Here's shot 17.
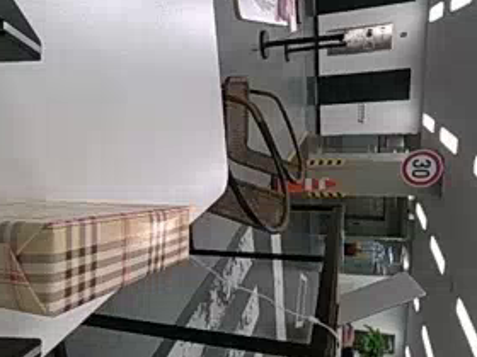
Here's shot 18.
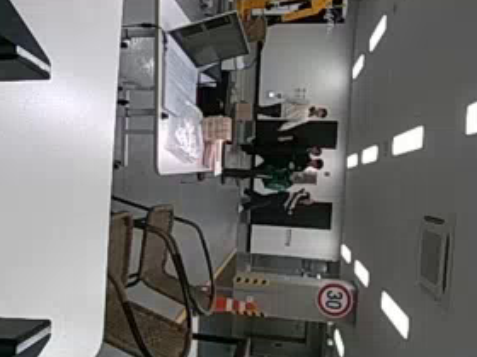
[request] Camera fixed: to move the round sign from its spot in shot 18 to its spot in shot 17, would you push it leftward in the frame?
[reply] No
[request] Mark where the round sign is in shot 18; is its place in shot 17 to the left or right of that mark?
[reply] Right
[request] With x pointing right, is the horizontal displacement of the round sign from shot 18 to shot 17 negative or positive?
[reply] Positive
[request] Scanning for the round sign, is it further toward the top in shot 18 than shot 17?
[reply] No
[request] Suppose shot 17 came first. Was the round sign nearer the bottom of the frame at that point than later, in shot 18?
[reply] No
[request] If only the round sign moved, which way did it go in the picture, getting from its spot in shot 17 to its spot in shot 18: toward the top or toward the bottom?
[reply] Toward the bottom
